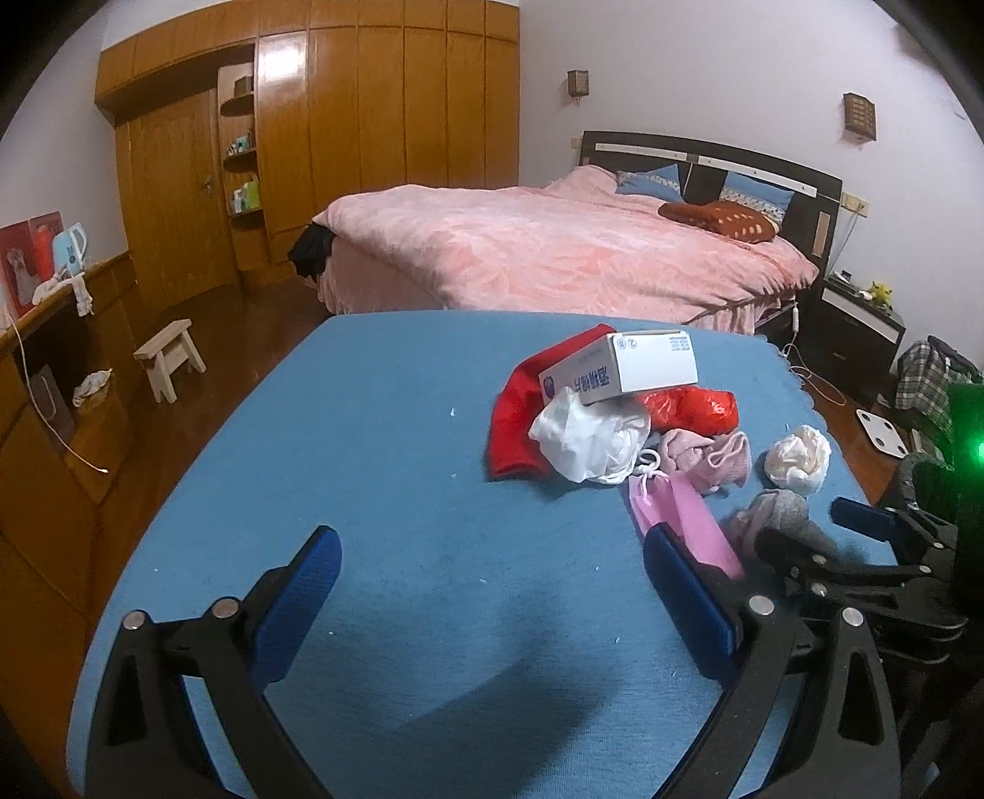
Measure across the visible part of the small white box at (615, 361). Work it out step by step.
Actual size ≈ 3.0 cm
Endpoints: (610, 334), (621, 394)
Size in pixels = √((621 - 610)² + (394 - 334)²) = 61 px
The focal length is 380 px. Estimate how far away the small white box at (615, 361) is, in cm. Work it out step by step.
Distance = focal length × actual size / size in pixels = 380 × 3.0 / 61 = 18.7 cm
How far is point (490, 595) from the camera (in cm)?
17.2
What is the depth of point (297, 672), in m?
0.130
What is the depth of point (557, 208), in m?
1.254
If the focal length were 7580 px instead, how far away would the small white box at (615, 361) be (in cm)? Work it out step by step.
Distance = focal length × actual size / size in pixels = 7580 × 3.0 / 61 = 372.8 cm
